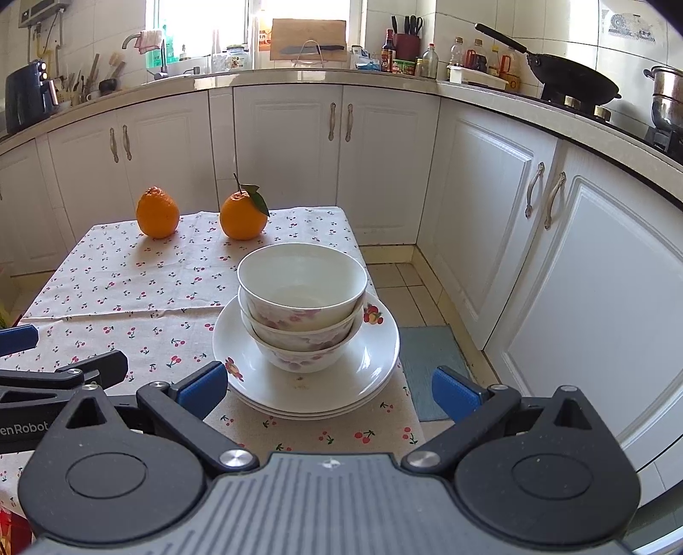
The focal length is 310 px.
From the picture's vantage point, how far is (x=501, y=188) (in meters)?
0.752

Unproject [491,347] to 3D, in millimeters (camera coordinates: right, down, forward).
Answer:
(493, 168, 879)

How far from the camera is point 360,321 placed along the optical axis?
0.877 ft

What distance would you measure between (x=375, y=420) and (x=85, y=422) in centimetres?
26.0

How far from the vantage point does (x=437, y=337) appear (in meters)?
1.107

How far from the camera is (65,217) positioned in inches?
40.42

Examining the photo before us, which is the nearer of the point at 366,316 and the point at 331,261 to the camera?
the point at 331,261

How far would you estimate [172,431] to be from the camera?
6.2cm

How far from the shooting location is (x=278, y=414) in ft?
0.822

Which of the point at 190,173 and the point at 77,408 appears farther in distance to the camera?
the point at 190,173

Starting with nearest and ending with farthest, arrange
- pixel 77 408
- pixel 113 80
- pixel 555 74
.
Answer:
pixel 77 408 → pixel 555 74 → pixel 113 80

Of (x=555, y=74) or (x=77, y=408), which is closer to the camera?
(x=77, y=408)

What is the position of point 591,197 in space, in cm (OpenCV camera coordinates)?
(52.4, -19.3, 45.6)

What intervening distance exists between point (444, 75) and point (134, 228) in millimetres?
1326

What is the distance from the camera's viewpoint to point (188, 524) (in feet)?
0.113

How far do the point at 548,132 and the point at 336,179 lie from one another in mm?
803

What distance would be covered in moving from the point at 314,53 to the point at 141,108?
2.618 ft

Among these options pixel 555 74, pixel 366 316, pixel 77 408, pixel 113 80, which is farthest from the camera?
pixel 113 80

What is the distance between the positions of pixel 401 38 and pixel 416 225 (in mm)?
932

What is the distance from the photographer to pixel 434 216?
120.6cm

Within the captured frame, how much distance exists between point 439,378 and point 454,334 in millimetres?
1064

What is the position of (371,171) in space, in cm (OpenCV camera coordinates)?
(15.9, -46.9, 116.4)

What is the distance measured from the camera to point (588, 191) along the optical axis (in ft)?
1.520
